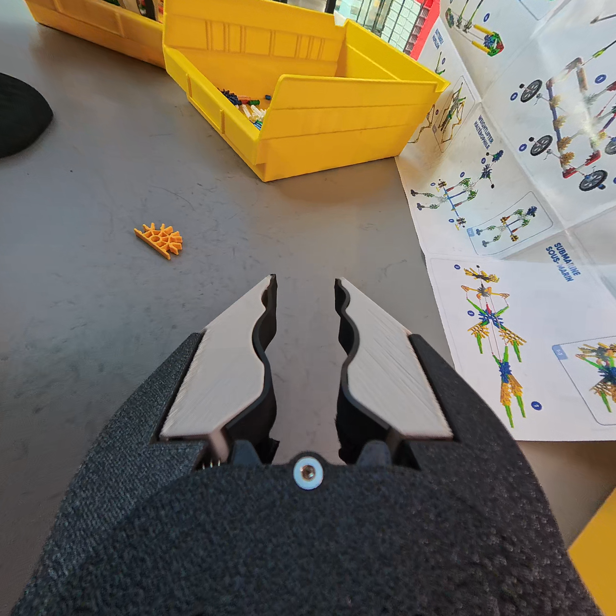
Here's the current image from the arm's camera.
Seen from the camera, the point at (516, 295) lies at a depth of 26 cm.
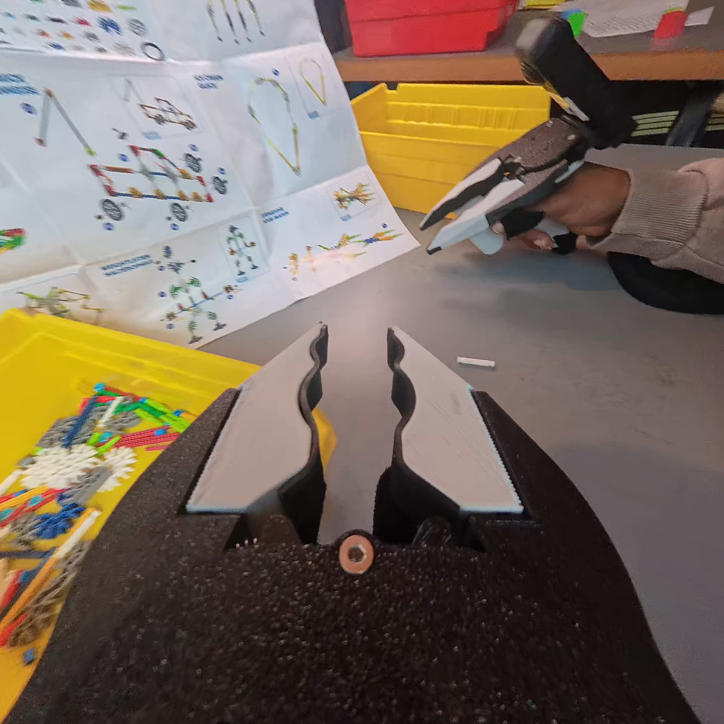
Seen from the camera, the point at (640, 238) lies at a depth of 28 cm.
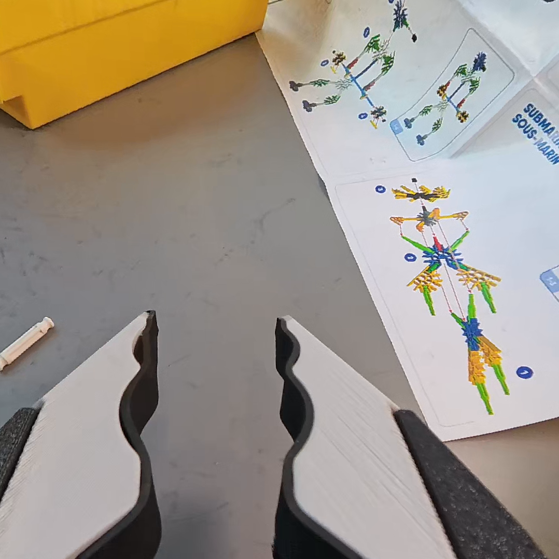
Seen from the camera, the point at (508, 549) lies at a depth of 6 cm.
